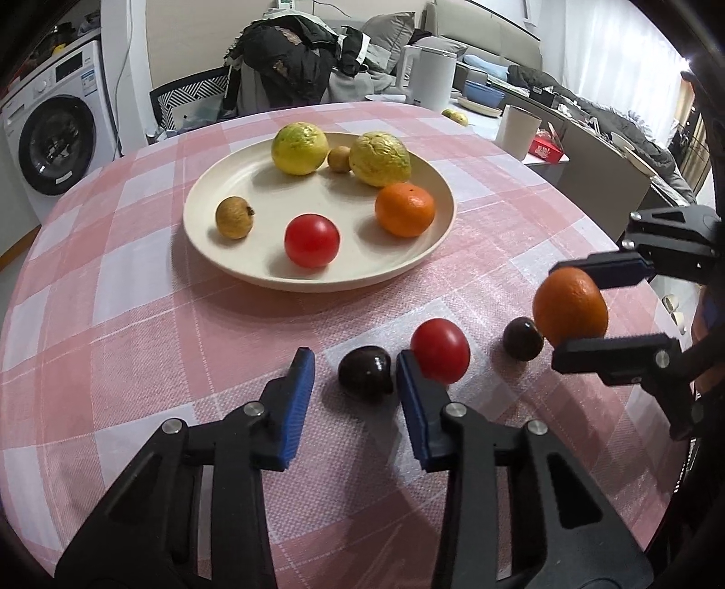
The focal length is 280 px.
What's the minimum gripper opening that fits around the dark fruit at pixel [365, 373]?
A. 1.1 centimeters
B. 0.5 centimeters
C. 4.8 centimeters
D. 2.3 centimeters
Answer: D
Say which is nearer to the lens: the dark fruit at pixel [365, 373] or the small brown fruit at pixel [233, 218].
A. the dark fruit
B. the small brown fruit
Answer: A
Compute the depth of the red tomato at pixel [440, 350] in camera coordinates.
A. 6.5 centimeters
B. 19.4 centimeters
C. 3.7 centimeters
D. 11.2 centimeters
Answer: D
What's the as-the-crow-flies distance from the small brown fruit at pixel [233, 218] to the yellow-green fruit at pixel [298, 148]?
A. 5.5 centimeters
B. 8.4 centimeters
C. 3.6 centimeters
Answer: B
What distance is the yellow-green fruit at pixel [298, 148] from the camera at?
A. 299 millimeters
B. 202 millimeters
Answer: B
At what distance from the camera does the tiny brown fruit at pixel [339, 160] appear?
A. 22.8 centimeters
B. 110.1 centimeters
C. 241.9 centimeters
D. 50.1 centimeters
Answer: A
